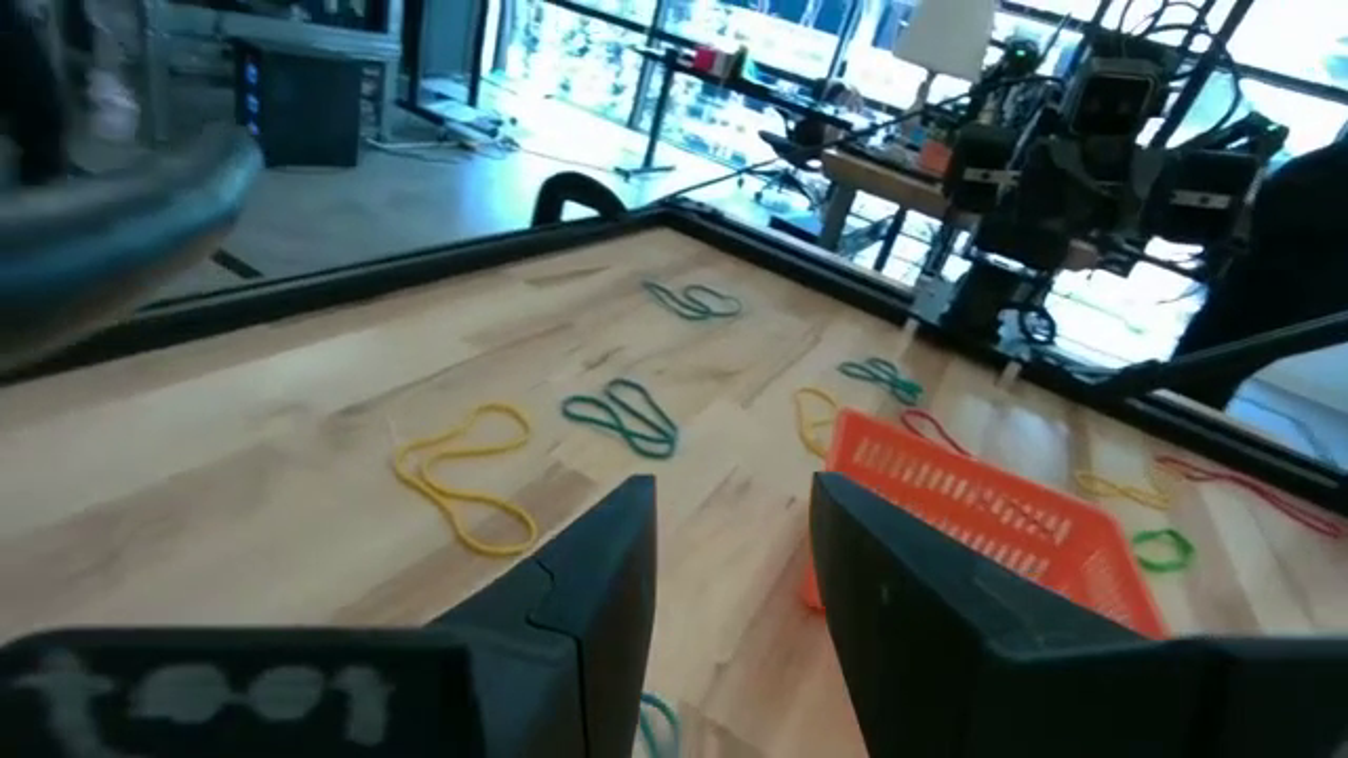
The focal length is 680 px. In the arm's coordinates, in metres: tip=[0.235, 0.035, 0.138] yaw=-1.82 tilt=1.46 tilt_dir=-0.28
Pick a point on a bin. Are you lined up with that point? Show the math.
Bin: pixel (990, 527)
Spot straight below the gripper: below the picture
Gap right in the picture ≈ 0.203 m
Gap up in the picture ≈ 0.212 m
Picture right, in the arm's axes = (cos(yaw), sin(yaw)) = (cos(-1.82), sin(-1.82)) = (-0.247, -0.969)
Picture up, in the arm's axes = (-sin(yaw), cos(yaw)) = (0.969, -0.247)
Move = gap right · picture right + gap up · picture up = 0.203 · (-0.247, -0.969) + 0.212 · (0.969, -0.247) = (0.155, -0.249) m
Target = tip + move = (0.235, 0.035) + (0.155, -0.249) = (0.390, -0.214) m
Distance to move = √(0.155² + (-0.249)²) = 0.293 m
Lined up (within 0.02 m)? 0.293 ≥ 0.02, so no
